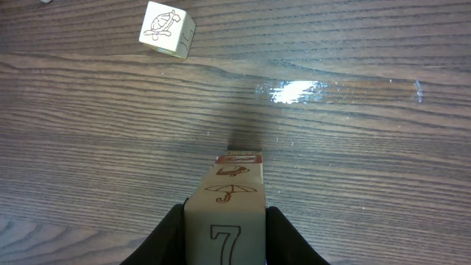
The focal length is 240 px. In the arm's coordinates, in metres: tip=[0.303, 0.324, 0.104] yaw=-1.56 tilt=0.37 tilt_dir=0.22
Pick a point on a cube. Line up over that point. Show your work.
Cube: pixel (167, 30)
Spot straight below the gripper: (232, 219)
Gap right in the image: about -0.056 m
Gap up in the image: about 0.104 m
Image right, in the arm's axes = (cos(yaw), sin(yaw)) = (cos(-1.56), sin(-1.56)) = (0.011, -1.000)
Image up, in the arm's axes = (-sin(yaw), cos(yaw)) = (1.000, 0.011)
Move = gap right * image right + gap up * image up = -0.056 * (0.011, -1.000) + 0.104 * (1.000, 0.011) = (0.103, 0.057) m
New position = tip + move = (0.303, 0.324) + (0.103, 0.057) = (0.406, 0.381) m
Length of the move = sqrt(0.103^2 + 0.057^2) = 0.118 m
Already lined up (within 0.02 m)? 0.118 >= 0.02, so no
